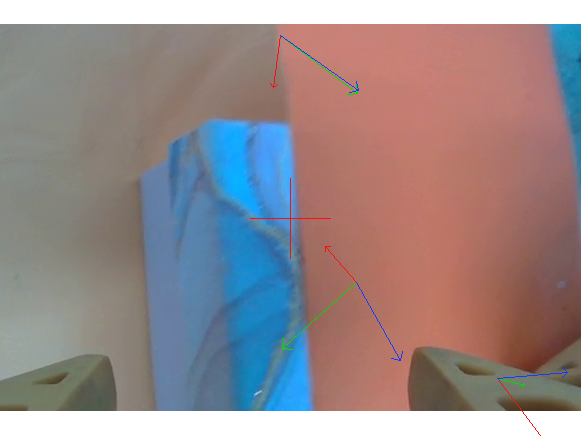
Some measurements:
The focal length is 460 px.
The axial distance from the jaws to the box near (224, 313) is 0.9 centimetres.
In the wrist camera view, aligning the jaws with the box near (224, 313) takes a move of 0.7 centimetres to the left and 0.8 centimetres up.
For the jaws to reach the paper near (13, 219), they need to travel 7.6 centimetres to the left, 0.6 centimetres up and 5.4 centimetres forward.
